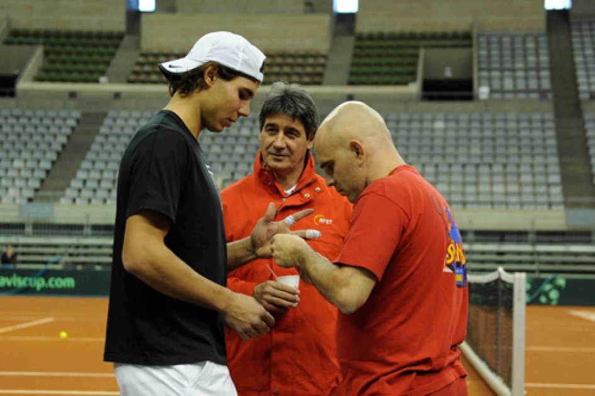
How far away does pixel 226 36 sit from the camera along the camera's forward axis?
2.42 metres

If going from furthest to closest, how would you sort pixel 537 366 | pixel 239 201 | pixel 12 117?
pixel 12 117 → pixel 537 366 → pixel 239 201

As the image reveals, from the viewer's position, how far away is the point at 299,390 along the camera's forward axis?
3.07 metres

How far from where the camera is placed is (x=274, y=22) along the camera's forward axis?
26.9m

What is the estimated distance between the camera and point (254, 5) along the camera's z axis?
28.0 metres

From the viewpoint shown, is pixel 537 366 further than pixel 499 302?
Yes

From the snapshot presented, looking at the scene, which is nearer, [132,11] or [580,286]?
[580,286]

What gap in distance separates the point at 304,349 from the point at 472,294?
8.24 meters

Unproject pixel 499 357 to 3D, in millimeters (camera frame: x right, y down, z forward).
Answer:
(2286, 1808, 7484)

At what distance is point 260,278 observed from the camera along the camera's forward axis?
10.6 feet

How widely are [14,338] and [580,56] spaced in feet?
73.7

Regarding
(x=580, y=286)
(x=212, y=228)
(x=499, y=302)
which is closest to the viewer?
(x=212, y=228)

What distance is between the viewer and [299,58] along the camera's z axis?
26.4 meters

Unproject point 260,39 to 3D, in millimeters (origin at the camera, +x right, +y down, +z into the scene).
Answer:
(-1524, -6442, 26875)

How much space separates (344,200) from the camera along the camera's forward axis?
11.4 feet

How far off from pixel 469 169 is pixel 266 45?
1095 centimetres

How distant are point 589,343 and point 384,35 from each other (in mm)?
18999

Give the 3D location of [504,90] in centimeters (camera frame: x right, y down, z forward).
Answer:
(743, -388, 2372)

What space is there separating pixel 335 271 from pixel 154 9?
30124 millimetres

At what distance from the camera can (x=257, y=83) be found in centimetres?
252

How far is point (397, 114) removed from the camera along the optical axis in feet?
74.6

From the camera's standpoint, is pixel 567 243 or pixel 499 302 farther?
pixel 567 243

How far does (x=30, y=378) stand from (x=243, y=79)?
266 inches
